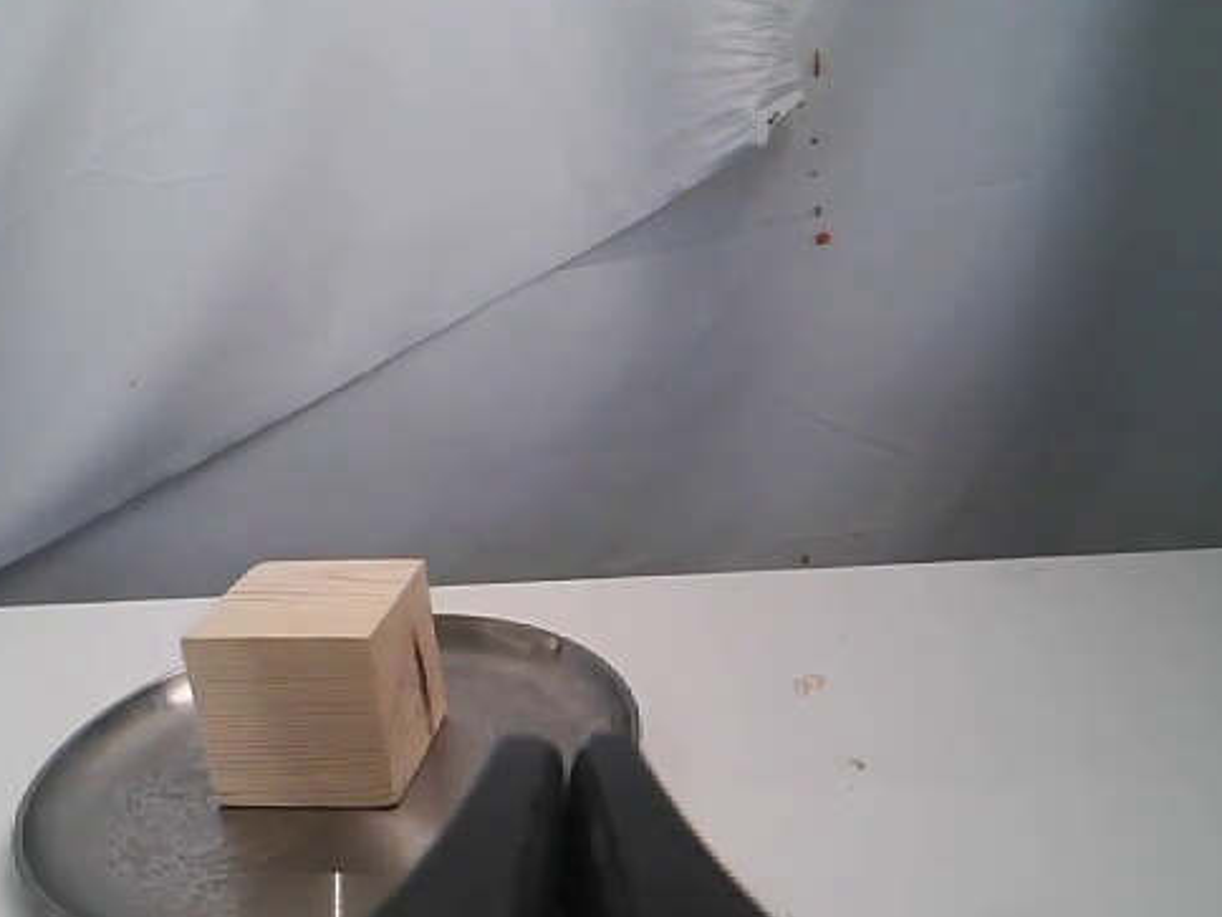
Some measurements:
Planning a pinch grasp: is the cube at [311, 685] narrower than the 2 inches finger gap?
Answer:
No
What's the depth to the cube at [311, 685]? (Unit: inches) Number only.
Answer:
19.3
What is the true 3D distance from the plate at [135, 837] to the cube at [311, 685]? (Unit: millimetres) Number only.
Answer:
98
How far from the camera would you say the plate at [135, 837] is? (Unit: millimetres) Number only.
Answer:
507
